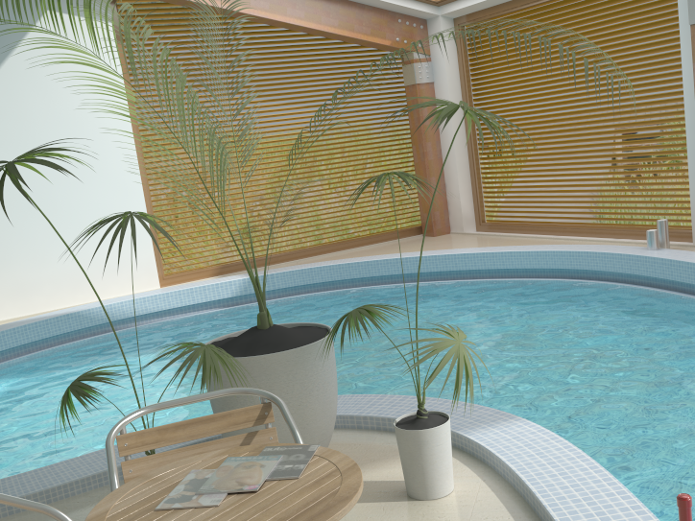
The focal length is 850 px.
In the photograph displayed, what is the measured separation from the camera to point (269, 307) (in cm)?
1003

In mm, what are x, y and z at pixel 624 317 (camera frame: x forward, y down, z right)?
(7302, 491, 2404)

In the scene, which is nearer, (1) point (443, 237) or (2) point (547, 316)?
(2) point (547, 316)

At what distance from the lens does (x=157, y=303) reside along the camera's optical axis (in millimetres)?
10012

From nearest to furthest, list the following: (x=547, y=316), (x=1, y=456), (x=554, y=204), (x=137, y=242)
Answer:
(x=1, y=456) → (x=547, y=316) → (x=137, y=242) → (x=554, y=204)

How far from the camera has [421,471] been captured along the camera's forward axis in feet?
11.8

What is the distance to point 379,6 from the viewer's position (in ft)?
38.2

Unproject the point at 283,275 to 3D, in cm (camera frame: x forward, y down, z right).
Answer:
(1045, 19, -78)

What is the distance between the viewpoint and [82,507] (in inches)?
161

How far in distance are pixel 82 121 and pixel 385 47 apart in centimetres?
426

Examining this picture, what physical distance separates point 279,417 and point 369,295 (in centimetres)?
603

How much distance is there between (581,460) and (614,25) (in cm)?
736

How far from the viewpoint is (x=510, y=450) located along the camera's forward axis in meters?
3.83

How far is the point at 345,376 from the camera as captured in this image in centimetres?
666

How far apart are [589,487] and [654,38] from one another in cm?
729

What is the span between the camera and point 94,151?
33.9 ft

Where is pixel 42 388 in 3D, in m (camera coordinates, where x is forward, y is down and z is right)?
(7.64, 1.14, -2.71)

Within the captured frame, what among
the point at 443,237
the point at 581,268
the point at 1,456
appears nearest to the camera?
the point at 1,456

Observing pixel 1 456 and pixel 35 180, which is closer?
pixel 1 456

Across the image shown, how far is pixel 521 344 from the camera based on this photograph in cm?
686

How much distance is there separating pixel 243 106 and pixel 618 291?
530cm

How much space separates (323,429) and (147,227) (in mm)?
1477
